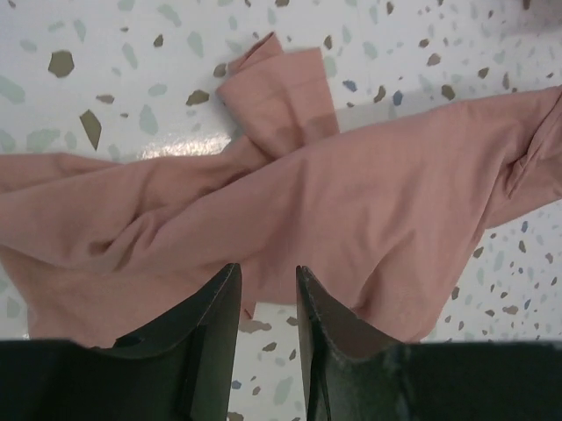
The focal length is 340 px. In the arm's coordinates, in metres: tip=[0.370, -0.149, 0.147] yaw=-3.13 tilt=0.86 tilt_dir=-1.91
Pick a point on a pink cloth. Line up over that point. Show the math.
Pink cloth: at (385, 206)
Going straight down, the gripper lands at: (220, 242)
Gap right in the image: about 0.131 m
Gap up in the image: about 0.024 m
Image right, in the arm's axes = (cos(yaw), sin(yaw)) = (cos(-3.13), sin(-3.13)) = (-1.000, -0.012)
Image up, in the arm's axes = (-sin(yaw), cos(yaw)) = (0.012, -1.000)
Move = gap right * image right + gap up * image up = 0.131 * (-1.000, -0.012) + 0.024 * (0.012, -1.000) = (-0.131, -0.026) m
New position = tip + move = (0.370, -0.149) + (-0.131, -0.026) = (0.239, -0.175) m
Length of the move = sqrt((-0.131)^2 + (-0.026)^2) = 0.134 m
Lined up before moving (within 0.02 m)? 0.134 >= 0.02, so no
